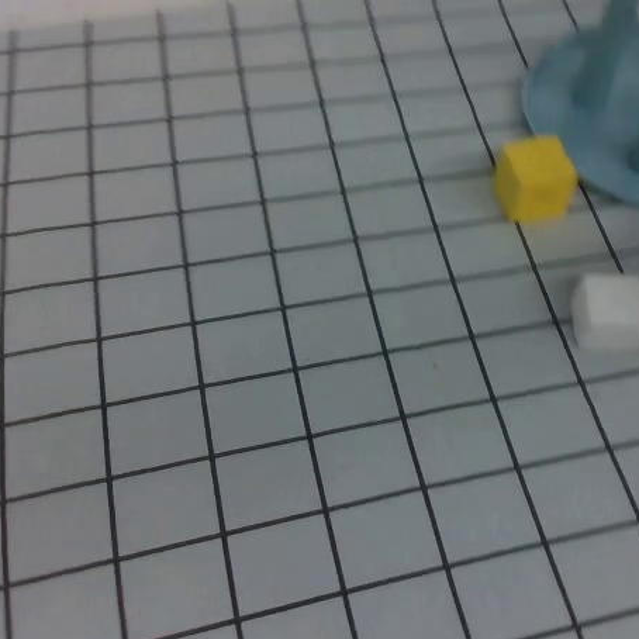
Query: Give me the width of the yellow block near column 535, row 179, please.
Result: 2.0 in
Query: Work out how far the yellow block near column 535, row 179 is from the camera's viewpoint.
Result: 19.1 in
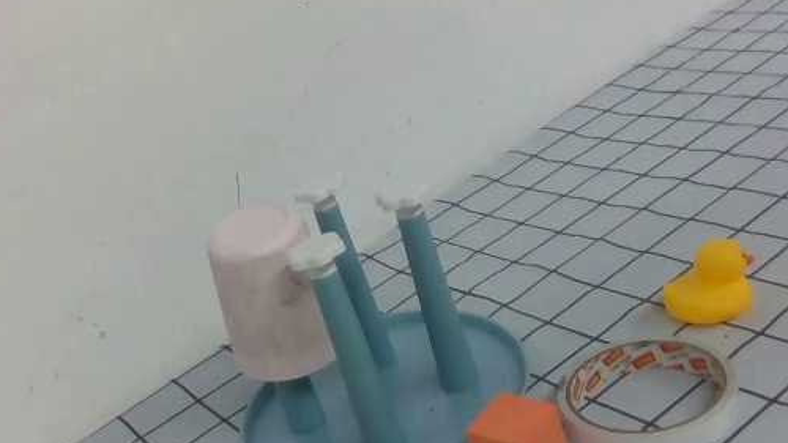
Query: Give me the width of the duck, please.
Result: 2.1 in
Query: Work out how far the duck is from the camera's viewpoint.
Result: 22.9 in
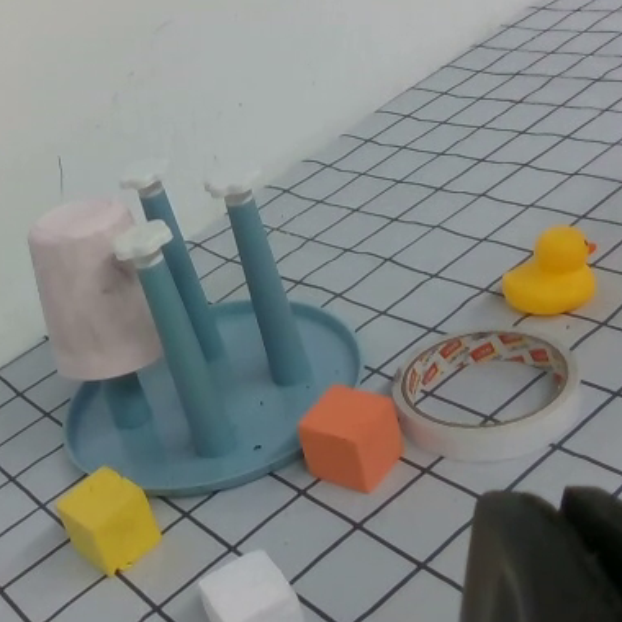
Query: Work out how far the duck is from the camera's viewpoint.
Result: 22.9 in
